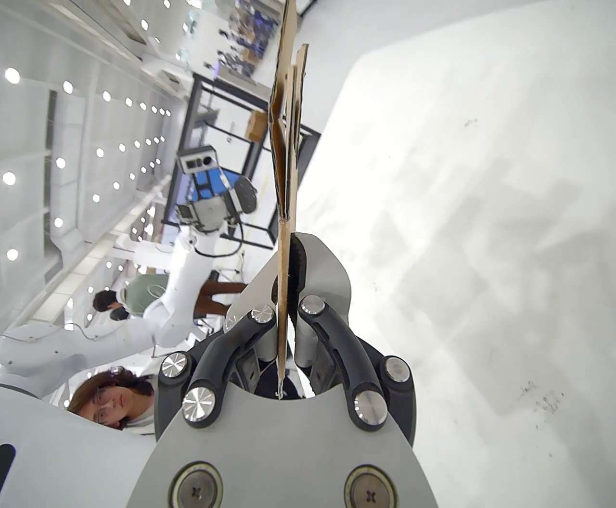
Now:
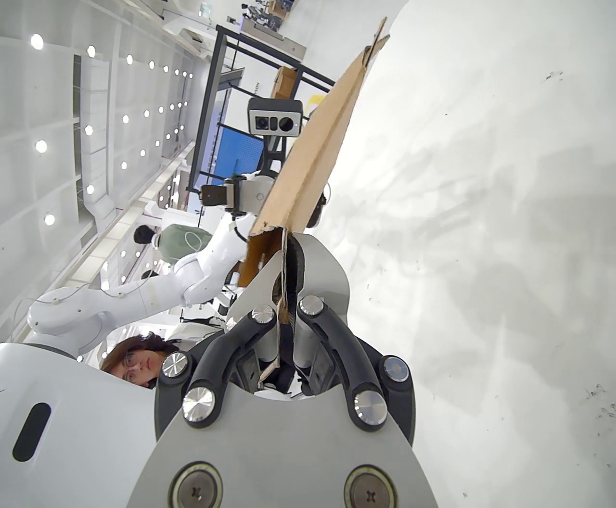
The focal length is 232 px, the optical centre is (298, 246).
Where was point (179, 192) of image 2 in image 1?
[153, 224]
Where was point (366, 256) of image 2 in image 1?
hidden
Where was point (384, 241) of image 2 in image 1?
[351, 265]
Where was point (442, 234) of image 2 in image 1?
[399, 256]
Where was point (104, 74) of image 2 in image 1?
[80, 109]
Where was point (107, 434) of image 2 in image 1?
[75, 478]
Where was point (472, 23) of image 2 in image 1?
[414, 77]
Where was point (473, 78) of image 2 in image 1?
[416, 123]
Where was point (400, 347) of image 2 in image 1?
hidden
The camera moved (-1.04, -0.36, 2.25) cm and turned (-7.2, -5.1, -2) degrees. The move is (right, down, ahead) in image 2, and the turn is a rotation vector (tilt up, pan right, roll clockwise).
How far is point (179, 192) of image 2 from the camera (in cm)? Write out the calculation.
Same point in image 1: (153, 224)
Lens distortion: small
Corrected for the turn = (153, 224) rotated by (7.2, 5.1, 2) degrees = (179, 191)
Shift in y = 191 - 192 = -1 px, too small to triangulate
Depth ≈ 556.3 cm
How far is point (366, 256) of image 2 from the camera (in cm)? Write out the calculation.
Same point in image 1: hidden, so can't triangulate
Depth ≈ 38.7 cm
